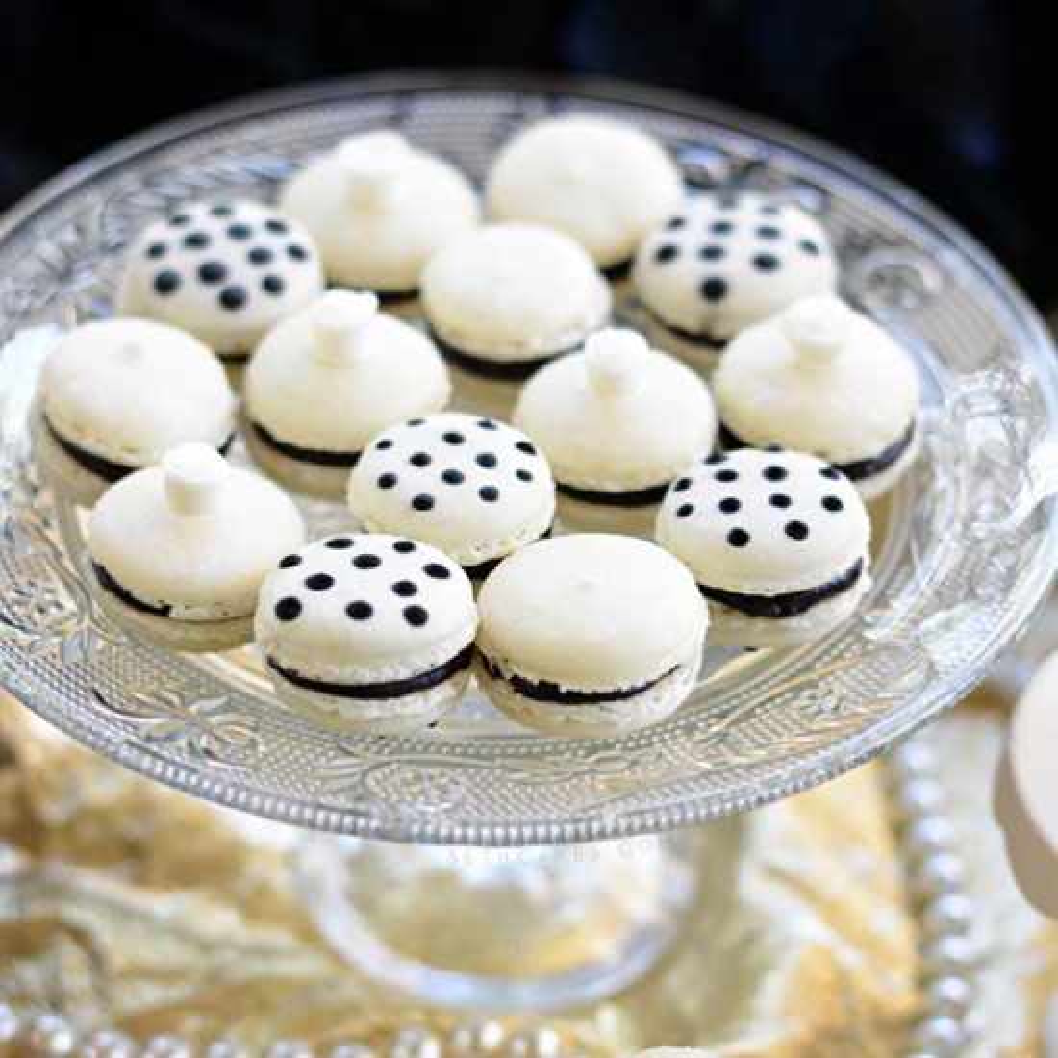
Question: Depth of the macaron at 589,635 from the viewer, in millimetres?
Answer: 502 millimeters

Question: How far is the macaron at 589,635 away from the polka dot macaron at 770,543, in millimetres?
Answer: 44 millimeters

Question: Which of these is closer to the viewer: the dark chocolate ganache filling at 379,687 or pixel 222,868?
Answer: The dark chocolate ganache filling at 379,687

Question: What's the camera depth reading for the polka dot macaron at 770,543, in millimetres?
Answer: 520 millimeters

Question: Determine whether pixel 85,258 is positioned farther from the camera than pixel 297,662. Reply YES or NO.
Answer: YES

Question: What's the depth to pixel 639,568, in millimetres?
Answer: 513 millimeters

